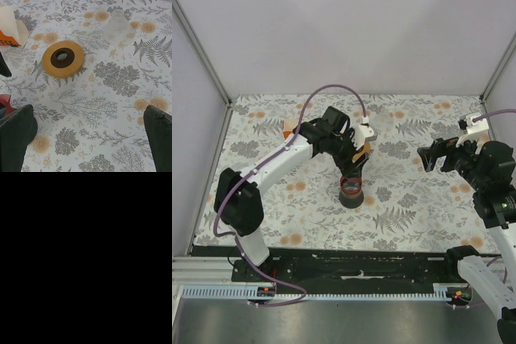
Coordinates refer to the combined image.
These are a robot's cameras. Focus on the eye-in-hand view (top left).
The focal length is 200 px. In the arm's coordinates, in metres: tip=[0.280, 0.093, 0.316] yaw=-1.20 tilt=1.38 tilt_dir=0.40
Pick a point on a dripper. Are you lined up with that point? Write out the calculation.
Dripper: pixel (63, 58)
Going straight down, the gripper lands at: (108, 162)
Gap right in the image ≈ -0.107 m
Gap up in the image ≈ 0.267 m
Image right, in the arm's axes = (cos(yaw), sin(yaw)) = (cos(-1.20), sin(-1.20)) = (0.362, -0.932)
Image up, in the arm's axes = (-sin(yaw), cos(yaw)) = (0.932, 0.362)
Move = gap right × image right + gap up × image up = -0.107 × (0.362, -0.932) + 0.267 × (0.932, 0.362) = (0.210, 0.196) m
Goal = tip + move = (0.280, 0.093) + (0.210, 0.196) = (0.490, 0.289) m
Distance to move = √(0.210² + 0.196²) = 0.287 m
Lined up (within 0.02 m)? 0.287 ≥ 0.02, so no
